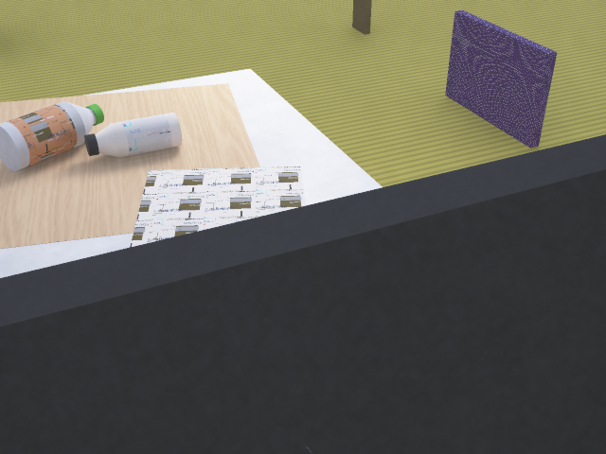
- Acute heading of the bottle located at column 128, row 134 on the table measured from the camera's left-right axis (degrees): 25
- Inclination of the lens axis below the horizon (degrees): 33
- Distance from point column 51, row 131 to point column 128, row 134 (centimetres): 10.3
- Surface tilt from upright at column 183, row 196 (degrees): 90
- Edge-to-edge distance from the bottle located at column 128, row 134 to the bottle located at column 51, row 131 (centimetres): 1.6
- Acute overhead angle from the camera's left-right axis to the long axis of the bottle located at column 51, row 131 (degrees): 50
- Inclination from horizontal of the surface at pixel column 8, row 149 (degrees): 90
